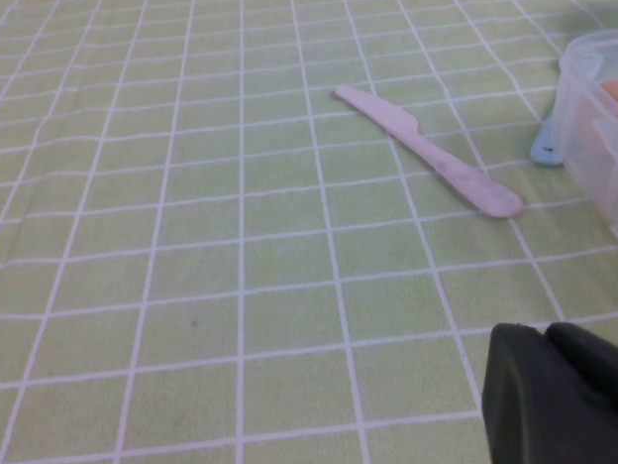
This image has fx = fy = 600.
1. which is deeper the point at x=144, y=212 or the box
point at x=144, y=212
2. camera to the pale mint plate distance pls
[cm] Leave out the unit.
No pale mint plate visible.
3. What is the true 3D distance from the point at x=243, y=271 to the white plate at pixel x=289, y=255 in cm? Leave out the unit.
Not visible.
